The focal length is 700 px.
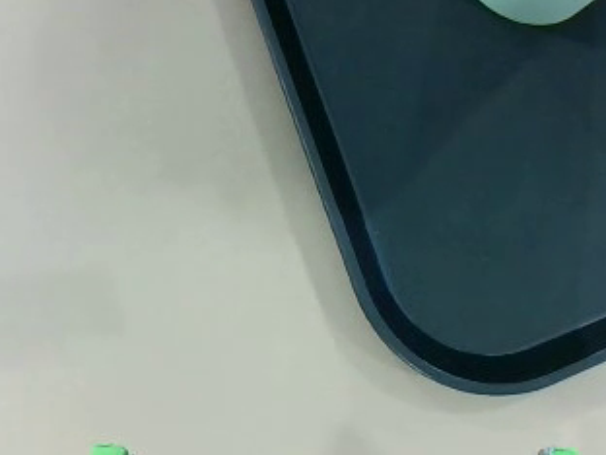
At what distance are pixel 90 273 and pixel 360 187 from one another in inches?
4.34

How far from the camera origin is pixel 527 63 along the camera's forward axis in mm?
281

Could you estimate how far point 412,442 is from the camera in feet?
0.871

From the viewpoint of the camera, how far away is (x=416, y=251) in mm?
270

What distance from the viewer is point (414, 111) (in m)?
0.276

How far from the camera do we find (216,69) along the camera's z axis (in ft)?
0.914

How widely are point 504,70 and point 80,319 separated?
0.198 meters

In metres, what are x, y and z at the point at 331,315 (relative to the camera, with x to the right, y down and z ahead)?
(0.011, 0.034, 0.270)

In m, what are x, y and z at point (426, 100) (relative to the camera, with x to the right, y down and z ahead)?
(0.049, -0.051, 0.277)

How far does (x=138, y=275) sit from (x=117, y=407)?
52mm

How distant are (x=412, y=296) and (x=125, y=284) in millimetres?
111

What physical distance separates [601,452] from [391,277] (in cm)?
11.8

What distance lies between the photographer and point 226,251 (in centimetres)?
27.1

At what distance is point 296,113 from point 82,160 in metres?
0.087

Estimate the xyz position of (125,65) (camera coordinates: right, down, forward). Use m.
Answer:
(-0.073, -0.066, 0.277)

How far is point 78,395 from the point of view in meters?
0.261

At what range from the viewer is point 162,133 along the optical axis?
0.275 metres

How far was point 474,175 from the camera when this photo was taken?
27.4 cm
